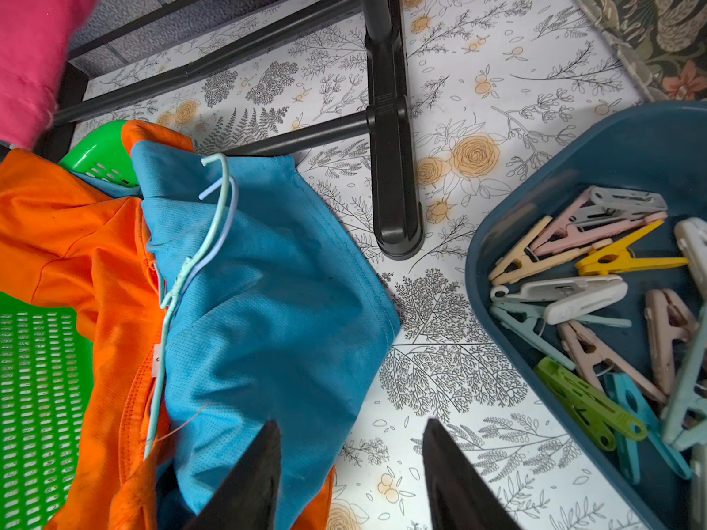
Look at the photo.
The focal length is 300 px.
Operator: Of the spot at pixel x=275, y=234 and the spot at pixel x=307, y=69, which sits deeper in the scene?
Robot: the spot at pixel x=307, y=69
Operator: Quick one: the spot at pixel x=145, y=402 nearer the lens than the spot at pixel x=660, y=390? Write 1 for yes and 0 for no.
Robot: 0
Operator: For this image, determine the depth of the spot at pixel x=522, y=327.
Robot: 205 mm
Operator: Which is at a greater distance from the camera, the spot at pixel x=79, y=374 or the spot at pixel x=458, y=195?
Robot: the spot at pixel x=79, y=374
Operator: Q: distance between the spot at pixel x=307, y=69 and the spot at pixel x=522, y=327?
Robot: 347 mm
